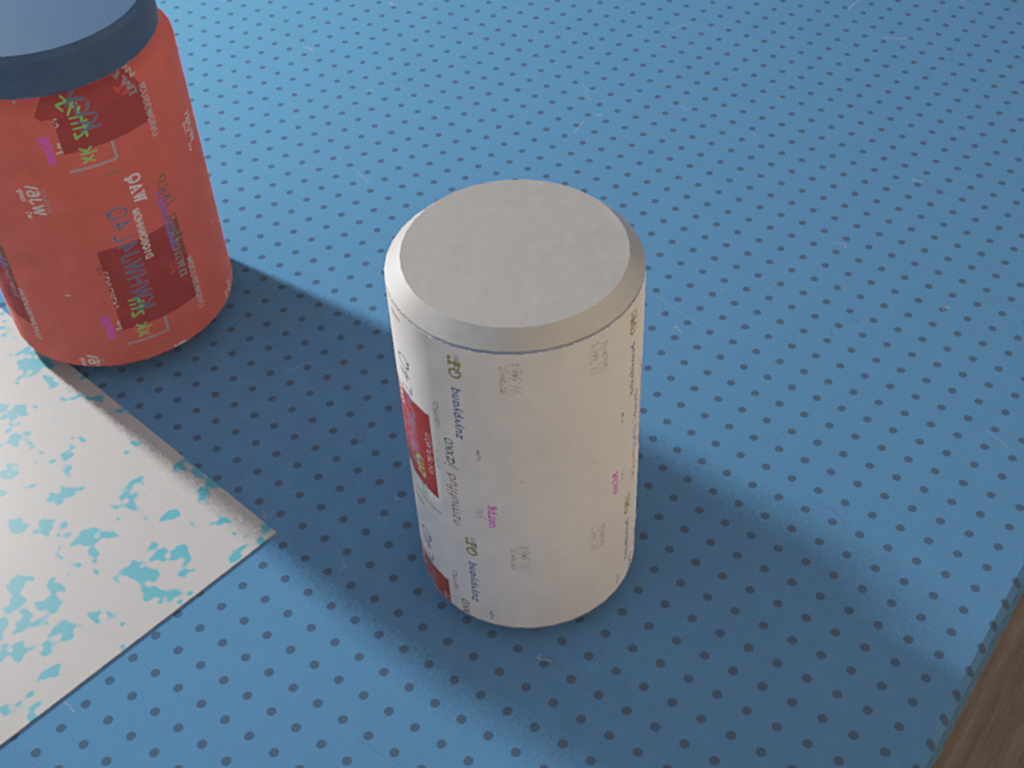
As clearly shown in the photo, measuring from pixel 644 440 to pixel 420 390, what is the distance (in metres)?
0.132

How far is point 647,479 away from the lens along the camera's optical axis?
44.1cm

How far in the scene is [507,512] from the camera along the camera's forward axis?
358 millimetres

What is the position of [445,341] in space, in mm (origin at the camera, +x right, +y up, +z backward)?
(-16, 10, -320)

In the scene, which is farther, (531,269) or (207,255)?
(207,255)

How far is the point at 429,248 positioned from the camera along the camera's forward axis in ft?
1.108

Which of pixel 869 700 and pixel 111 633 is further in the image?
pixel 111 633

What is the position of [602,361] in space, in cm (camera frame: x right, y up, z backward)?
(2.2, 0.6, -32.9)

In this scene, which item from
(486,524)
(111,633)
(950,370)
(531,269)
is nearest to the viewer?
(531,269)

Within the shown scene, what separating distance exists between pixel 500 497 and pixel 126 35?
18.8cm

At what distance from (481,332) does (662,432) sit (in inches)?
6.03

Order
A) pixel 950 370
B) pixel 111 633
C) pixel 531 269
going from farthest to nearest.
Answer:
pixel 950 370 → pixel 111 633 → pixel 531 269

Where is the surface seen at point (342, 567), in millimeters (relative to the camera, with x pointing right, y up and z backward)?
(-53, -58, -420)

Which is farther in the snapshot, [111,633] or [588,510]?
[111,633]

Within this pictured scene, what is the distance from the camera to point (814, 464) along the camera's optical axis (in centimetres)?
44.3

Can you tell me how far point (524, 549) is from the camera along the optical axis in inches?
14.55

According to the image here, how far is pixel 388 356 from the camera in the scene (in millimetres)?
487

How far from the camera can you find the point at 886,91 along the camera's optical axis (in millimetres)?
594

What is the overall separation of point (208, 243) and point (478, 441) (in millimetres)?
183

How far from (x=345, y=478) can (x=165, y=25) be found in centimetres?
16.0

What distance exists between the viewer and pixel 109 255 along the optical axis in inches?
17.59

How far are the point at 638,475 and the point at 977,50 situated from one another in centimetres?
30.5

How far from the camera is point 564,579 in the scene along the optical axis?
1.254 ft
